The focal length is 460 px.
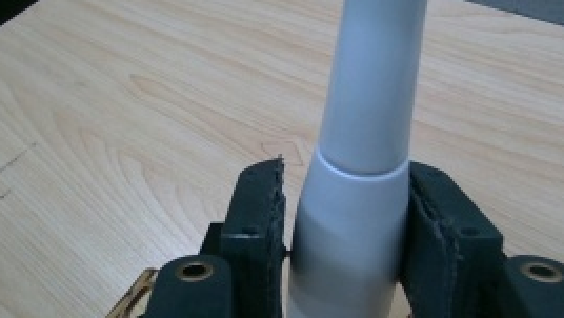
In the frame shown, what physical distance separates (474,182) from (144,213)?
0.596ft

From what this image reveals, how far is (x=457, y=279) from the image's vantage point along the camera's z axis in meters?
0.07

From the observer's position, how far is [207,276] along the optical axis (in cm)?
6.9

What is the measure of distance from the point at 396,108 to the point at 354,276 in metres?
0.03

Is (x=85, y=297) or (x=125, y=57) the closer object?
(x=85, y=297)

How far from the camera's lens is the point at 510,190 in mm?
234

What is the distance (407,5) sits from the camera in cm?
7.2

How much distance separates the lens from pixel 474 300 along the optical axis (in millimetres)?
74

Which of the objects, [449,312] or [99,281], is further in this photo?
[99,281]

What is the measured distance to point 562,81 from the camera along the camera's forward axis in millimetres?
275

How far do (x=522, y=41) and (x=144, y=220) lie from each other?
267mm

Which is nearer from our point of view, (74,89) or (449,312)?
(449,312)

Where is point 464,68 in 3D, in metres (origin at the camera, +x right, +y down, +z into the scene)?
(0.119, -0.059, 0.293)

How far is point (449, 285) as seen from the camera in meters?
0.07

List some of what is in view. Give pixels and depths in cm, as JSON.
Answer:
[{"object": "white tube", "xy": [356, 201], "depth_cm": 8.4}]

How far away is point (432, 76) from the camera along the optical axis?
0.29 m

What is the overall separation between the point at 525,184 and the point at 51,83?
12.75 inches

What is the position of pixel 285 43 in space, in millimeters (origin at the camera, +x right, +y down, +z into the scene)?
(3, -84, 334)
